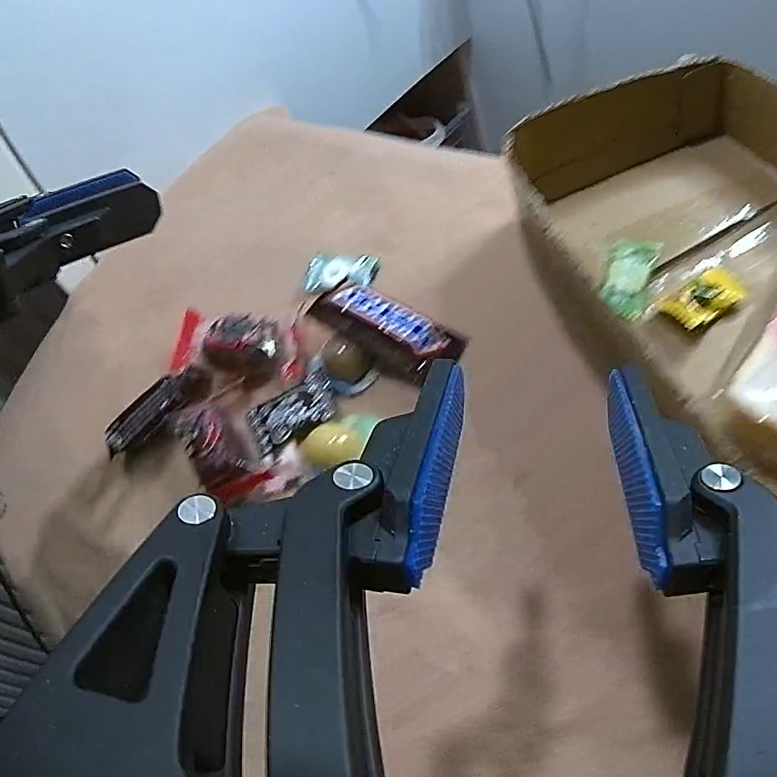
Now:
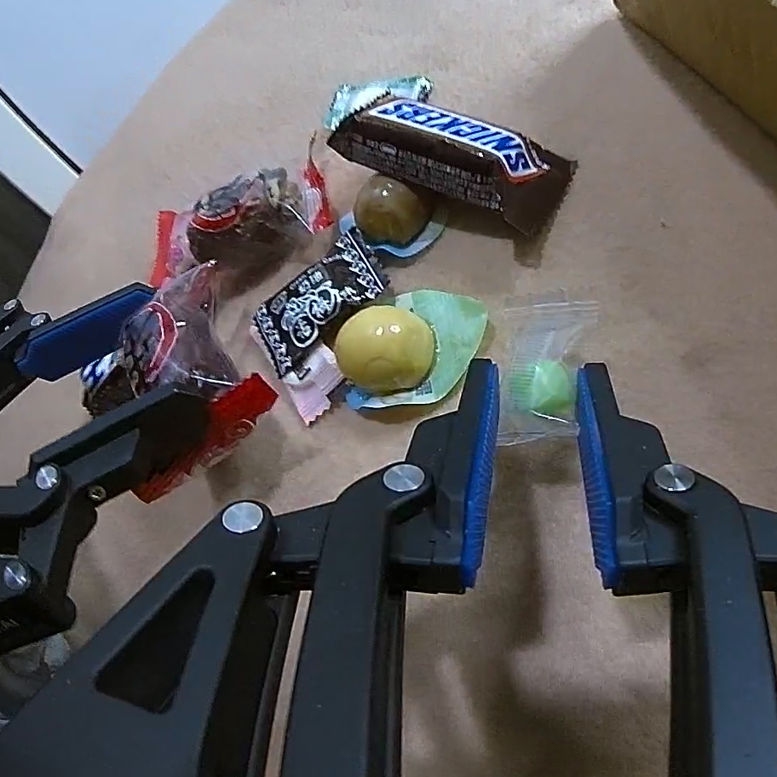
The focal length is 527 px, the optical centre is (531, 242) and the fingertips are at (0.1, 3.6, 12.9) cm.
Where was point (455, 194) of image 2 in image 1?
[386, 357]
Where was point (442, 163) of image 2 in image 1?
[379, 336]
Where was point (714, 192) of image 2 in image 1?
[552, 369]
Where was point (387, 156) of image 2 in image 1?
[345, 324]
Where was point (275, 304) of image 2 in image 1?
[263, 410]
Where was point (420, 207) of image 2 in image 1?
[364, 361]
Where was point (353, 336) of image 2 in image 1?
[314, 441]
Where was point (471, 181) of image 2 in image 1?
[396, 350]
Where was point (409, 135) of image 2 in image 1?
[359, 317]
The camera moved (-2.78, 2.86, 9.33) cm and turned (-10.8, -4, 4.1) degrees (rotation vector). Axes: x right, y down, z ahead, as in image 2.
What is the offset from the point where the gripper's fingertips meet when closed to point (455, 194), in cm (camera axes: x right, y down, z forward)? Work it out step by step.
Match in image 1: (386, 357)
Lens distortion: too large to triangulate
Estimated depth ≈ 16.2 cm
Right of the camera = (x - centre x) * depth / focal length = (455 - 531) * 16.2 / 527 = -2.3 cm
Down from the camera = (y - centre y) * depth / focal length = (194 - 242) * 16.2 / 527 = -1.5 cm
From the fingertips = (right, down, depth) - fingertips = (-2.3, -1.5, 16.2) - (0.1, 3.6, 12.9) = (-2.4, -5.1, 3.3) cm
Would closing now pinch that exact spot? no
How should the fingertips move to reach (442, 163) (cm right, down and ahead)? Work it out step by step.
Match in image 1: (379, 336)
Lens distortion: too large to triangulate
Estimated depth ≈ 15.7 cm
Right of the camera = (x - centre x) * depth / focal length = (442 - 531) * 15.7 / 527 = -2.7 cm
Down from the camera = (y - centre y) * depth / focal length = (163 - 242) * 15.7 / 527 = -2.4 cm
From the fingertips = (right, down, depth) - fingertips = (-2.7, -2.4, 15.7) - (0.1, 3.6, 12.9) = (-2.8, -6.0, 2.8) cm
Would closing now pinch that exact spot? no
